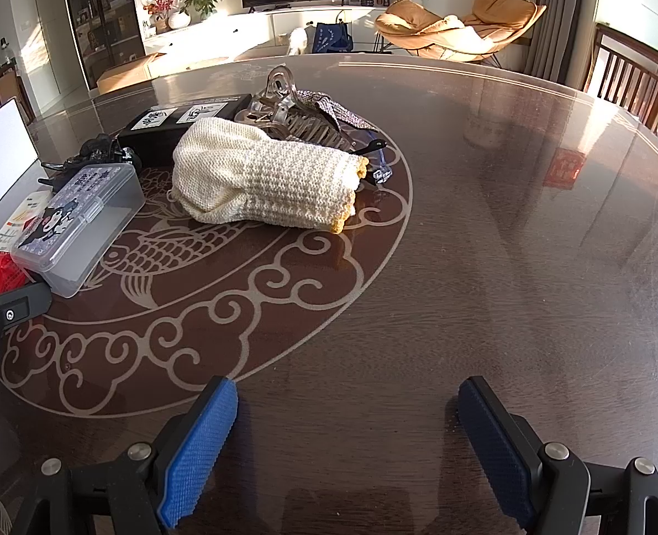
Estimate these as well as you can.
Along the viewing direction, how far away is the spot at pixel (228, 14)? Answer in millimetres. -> 2163 mm or so.
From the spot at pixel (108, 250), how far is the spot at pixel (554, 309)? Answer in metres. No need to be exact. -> Straight line: 0.27 m.
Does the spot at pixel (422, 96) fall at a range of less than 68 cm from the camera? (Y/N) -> Y
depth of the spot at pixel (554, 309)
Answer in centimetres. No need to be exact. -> 14 cm, roughly.
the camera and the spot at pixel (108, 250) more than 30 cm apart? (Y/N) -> N
